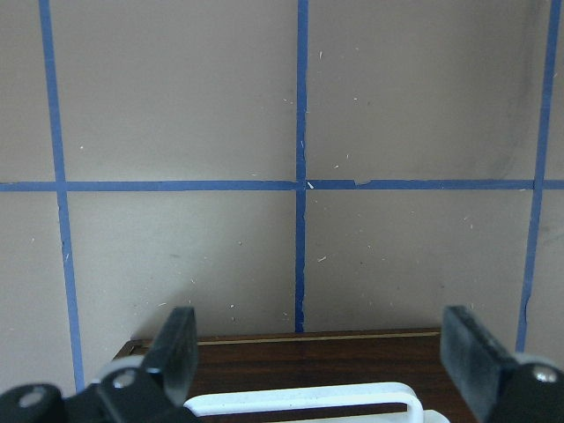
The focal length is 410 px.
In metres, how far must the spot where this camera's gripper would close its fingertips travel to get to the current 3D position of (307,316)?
0.290

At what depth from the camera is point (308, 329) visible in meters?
0.441

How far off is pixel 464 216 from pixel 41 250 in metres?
0.436

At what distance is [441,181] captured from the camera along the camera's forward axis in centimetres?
41.7

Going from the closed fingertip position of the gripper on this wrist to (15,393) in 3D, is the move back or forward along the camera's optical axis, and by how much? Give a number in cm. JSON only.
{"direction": "back", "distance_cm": 6.7}

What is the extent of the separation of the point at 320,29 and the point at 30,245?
36.1 centimetres

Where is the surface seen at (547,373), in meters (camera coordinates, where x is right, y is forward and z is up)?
(0.060, 0.094, -0.038)

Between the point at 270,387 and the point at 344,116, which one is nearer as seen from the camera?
the point at 270,387

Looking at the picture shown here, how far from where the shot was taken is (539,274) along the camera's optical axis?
437 mm

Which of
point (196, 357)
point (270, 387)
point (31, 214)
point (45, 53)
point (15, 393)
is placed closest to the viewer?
point (15, 393)

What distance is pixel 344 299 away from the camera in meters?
0.437

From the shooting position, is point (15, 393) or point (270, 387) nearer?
point (15, 393)

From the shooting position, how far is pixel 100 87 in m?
0.395

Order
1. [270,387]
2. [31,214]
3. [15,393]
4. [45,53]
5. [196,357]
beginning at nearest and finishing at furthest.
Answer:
[15,393]
[196,357]
[270,387]
[45,53]
[31,214]

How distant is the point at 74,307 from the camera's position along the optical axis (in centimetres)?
43.3

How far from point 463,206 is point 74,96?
1.314 ft

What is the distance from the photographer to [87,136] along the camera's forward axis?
1.323ft

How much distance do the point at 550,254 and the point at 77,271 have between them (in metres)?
0.495

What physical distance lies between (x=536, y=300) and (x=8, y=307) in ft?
1.842

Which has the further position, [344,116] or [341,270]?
[341,270]

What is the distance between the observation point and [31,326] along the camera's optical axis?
17.15 inches

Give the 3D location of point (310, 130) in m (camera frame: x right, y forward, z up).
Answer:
(0.021, 0.406, 0.078)

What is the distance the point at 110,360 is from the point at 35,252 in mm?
139

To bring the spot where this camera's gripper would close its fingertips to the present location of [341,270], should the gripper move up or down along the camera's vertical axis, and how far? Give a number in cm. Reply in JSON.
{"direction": "down", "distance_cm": 2.5}

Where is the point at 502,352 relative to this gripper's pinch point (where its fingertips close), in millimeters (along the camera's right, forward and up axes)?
(45, -51, 1)

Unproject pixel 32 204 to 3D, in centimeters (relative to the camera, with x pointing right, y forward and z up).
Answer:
(-25.9, 41.3, 0.6)

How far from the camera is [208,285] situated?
16.97 inches
